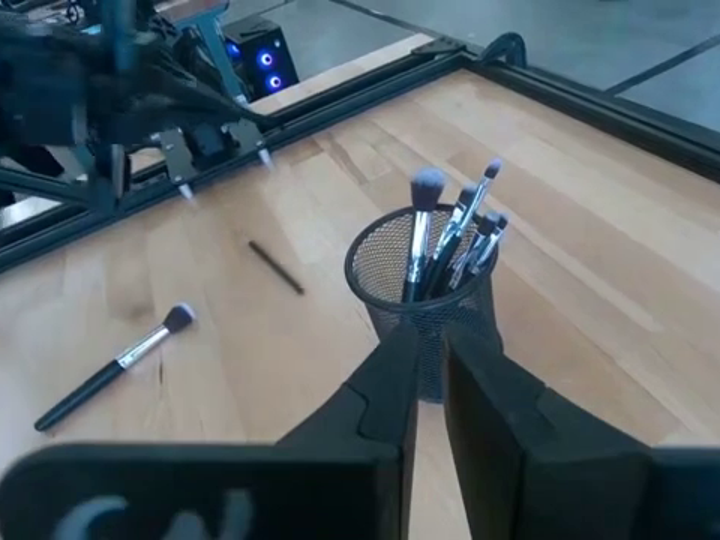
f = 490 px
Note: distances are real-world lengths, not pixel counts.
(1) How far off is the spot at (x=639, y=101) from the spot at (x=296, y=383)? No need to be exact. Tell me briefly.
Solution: About 245 cm, straight-line.
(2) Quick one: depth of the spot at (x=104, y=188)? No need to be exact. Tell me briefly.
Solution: 35 cm from the camera.
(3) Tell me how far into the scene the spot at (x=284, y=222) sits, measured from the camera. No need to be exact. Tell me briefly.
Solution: Approximately 55 cm.
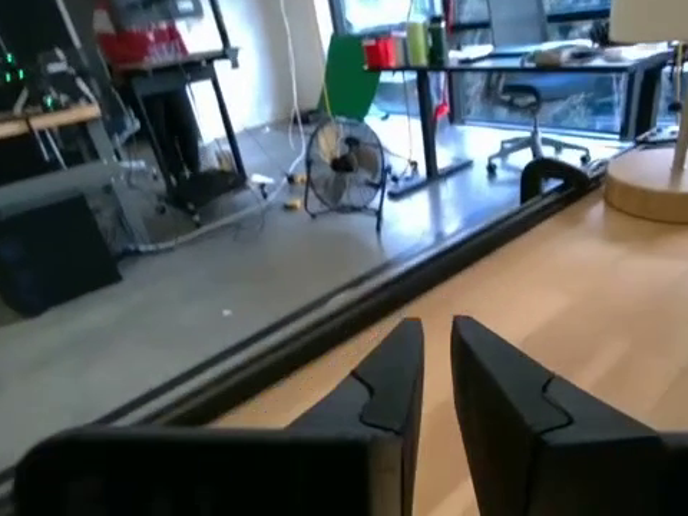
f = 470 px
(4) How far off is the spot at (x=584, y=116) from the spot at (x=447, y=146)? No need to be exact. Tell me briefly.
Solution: About 111 cm, straight-line.
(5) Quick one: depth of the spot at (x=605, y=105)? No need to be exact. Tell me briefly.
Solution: 313 cm from the camera.
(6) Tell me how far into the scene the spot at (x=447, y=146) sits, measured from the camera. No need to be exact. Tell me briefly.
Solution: Approximately 396 cm.
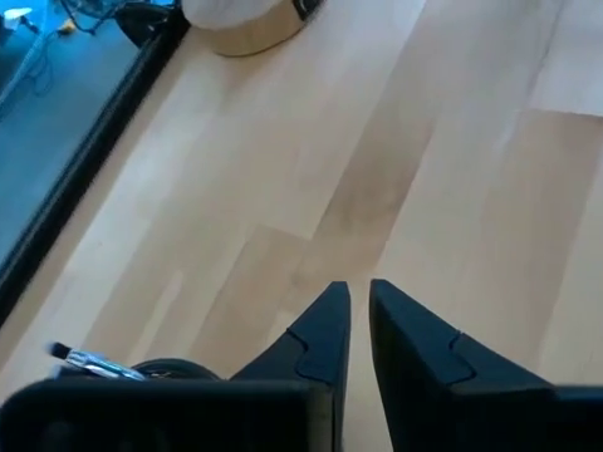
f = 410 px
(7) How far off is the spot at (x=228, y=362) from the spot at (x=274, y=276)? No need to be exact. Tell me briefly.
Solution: About 6 cm, straight-line.
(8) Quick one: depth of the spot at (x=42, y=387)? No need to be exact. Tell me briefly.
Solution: 4 cm from the camera.
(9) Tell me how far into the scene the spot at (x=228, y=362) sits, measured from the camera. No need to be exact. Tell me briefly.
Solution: Approximately 26 cm.
